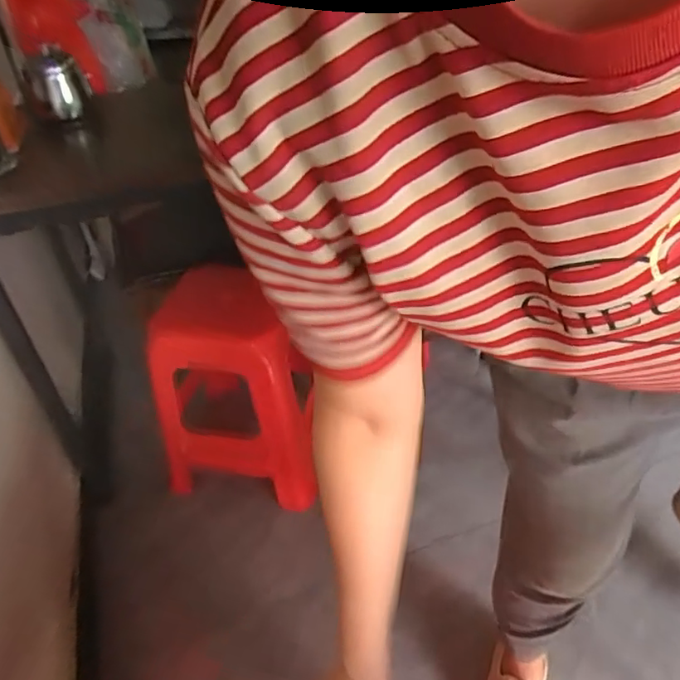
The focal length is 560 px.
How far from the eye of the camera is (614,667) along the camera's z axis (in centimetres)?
97.4

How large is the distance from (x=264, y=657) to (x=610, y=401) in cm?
80.8

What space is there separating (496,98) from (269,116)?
0.275ft

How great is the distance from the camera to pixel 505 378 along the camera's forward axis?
560 mm

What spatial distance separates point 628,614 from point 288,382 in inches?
30.18

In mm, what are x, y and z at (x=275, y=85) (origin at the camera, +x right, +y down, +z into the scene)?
(-24, -94, 208)

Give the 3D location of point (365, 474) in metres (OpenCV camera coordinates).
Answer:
(0.020, 0.104, 0.437)

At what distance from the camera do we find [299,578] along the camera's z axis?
1.157 m

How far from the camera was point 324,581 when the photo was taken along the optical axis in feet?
3.579

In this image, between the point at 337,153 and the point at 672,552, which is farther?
the point at 672,552

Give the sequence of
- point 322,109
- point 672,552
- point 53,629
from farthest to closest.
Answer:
point 672,552
point 53,629
point 322,109

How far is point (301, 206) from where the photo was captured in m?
0.239

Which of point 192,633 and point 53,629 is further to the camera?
point 192,633

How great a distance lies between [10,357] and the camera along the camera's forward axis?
0.974m

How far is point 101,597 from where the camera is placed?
1123 mm

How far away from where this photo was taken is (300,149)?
0.221m

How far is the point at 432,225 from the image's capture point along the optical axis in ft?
0.759

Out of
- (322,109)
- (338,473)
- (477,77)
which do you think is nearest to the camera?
(477,77)

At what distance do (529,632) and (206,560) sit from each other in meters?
0.843

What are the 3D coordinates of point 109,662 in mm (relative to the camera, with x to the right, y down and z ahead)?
(-437, 609, 1066)

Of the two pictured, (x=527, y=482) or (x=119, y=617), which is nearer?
(x=527, y=482)

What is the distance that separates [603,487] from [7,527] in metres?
0.820

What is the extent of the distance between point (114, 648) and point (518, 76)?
4.072ft
